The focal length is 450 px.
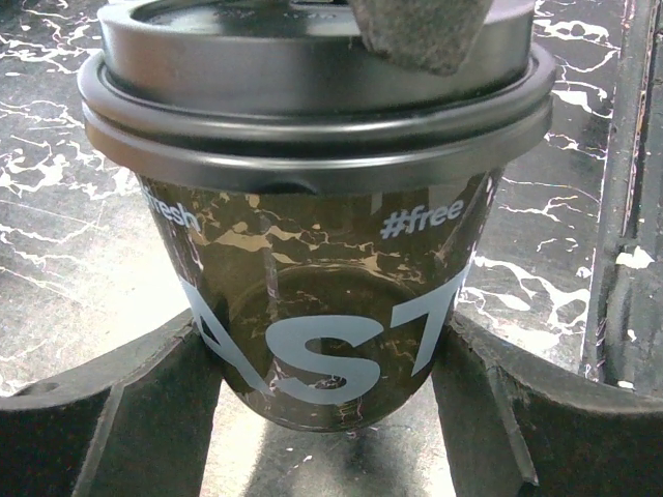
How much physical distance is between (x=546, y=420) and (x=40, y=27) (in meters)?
0.451

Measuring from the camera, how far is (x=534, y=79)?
0.066 m

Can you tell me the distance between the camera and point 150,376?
3.25 inches

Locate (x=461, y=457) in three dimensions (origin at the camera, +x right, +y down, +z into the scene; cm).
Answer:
(3.1, 5.0, 10.5)

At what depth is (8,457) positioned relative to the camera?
0.166 ft

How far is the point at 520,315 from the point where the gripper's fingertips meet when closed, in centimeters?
11.8

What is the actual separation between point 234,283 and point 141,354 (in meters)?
0.029

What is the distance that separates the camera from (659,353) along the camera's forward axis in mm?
209

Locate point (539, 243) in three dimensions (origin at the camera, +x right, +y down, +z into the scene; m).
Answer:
(0.112, -0.002, 0.239)

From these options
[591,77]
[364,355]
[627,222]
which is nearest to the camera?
[364,355]

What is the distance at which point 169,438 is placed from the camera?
3.57 inches

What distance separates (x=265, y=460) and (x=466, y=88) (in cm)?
17.7

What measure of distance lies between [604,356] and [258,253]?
7.96 inches

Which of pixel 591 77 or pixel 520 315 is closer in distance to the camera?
pixel 520 315

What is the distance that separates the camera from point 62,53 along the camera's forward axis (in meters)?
0.343

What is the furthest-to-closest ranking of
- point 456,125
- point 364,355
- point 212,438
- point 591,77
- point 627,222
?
point 591,77 > point 627,222 > point 212,438 > point 364,355 > point 456,125

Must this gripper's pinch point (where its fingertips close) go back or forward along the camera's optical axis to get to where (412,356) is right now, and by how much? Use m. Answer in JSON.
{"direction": "back", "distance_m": 0.047}

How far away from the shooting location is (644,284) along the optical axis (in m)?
0.228

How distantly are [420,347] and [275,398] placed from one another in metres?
0.037

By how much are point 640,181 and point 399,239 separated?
0.856ft

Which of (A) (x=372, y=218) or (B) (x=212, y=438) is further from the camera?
(B) (x=212, y=438)

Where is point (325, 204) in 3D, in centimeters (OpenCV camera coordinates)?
(-0.1, -0.6, 6.4)

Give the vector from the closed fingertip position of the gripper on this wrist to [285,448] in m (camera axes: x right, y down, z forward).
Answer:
(-0.019, 0.067, 0.042)

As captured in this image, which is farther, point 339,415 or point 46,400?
point 339,415

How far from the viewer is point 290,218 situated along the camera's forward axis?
0.067 m

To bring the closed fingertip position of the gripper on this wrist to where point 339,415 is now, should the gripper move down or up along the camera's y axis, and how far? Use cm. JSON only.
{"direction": "down", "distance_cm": 2.2}

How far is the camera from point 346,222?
6.7 cm
